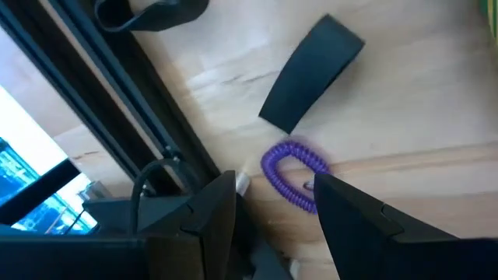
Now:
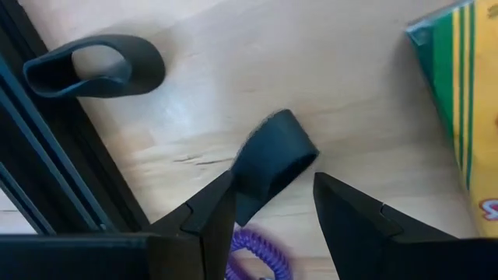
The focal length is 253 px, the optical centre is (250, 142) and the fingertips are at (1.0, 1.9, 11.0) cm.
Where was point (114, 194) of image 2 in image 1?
[174, 120]
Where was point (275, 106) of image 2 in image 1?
[318, 12]
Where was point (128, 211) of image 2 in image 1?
[187, 136]
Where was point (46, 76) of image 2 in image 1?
[111, 12]
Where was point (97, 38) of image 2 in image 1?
out of view
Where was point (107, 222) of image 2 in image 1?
[172, 144]
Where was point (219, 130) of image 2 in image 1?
[262, 46]
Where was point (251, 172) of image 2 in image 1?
[295, 83]
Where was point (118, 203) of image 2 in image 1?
[179, 129]
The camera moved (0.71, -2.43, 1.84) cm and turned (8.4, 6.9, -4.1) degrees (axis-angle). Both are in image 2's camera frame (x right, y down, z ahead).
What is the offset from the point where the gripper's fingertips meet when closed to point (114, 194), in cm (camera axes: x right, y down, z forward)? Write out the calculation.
Match in image 1: (174, 120)
Lens distortion: small
Corrected for the turn = (174, 120) rotated by (-8.4, -6.9, 4.1) degrees = (140, 150)
Parallax in y = 150 − 194 = -44 px
Pixels from centre = 150 − 142 = 8 px
Depth = (focal length × move down − pixels from centre × move ahead) / parallax = (253 × (-2.43) − 8 × 1.84) / (-44) = (-614.79 − 14.72) / (-44) = -629.51 / (-44) = 14.3 cm
Right of the camera = (x − centre x) × depth / focal length = (114 − 250) × 14.3 / 253 = -7.7 cm
Down from the camera = (y − centre y) × depth / focal length = (194 − 142) × 14.3 / 253 = 2.9 cm
From the fingertips = (right, down, depth) − fingertips = (-7.7, 2.9, 14.3) − (1.0, 1.9, 11.0) = (-8.7, 1.0, 3.3) cm
Between the fingers? no
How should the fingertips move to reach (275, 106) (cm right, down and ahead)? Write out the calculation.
Match in image 1: (318, 12)
Lens distortion: small
Corrected for the turn = (318, 12) rotated by (-8.4, -6.9, 4.1) degrees = (290, 62)
Parallax in y = 62 − 106 = -44 px
Pixels from centre = 62 − 142 = -80 px
Depth = (focal length × move down − pixels from centre × move ahead) / parallax = (253 × (-2.43) − (-80) × 1.84) / (-44) = (-614.79 − (-147.2)) / (-44) = -467.59 / (-44) = 10.6 cm
Right of the camera = (x − centre x) × depth / focal length = (275 − 250) × 10.6 / 253 = 1.0 cm
Down from the camera = (y − centre y) × depth / focal length = (106 − 142) × 10.6 / 253 = -1.5 cm
From the fingertips = (right, down, depth) − fingertips = (1.0, -1.5, 10.6) − (1.0, 1.9, 11.0) = (0.0, -3.4, -0.4) cm
Between the fingers? no
